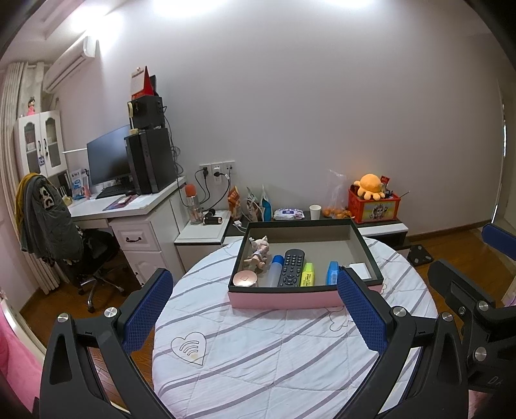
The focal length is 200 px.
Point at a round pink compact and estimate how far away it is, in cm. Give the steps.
Location: (245, 278)
Opposite edges: (233, 277), (257, 278)
Size in pixels = sqrt((257 - 233)^2 + (278 - 277)^2) = 24 px
Actual size ≈ 4.3 cm
Distance = focal length * actual size / size in pixels = 200 * 4.3 / 24 = 35.8 cm
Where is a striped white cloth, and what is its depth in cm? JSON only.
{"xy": [274, 355], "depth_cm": 24.3}
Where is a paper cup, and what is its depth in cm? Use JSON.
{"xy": [315, 211], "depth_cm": 119.6}
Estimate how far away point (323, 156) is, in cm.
119.1
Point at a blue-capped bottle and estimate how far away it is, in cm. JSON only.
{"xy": [276, 269], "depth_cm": 39.5}
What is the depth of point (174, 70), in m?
1.019
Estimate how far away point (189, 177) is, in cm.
133.1
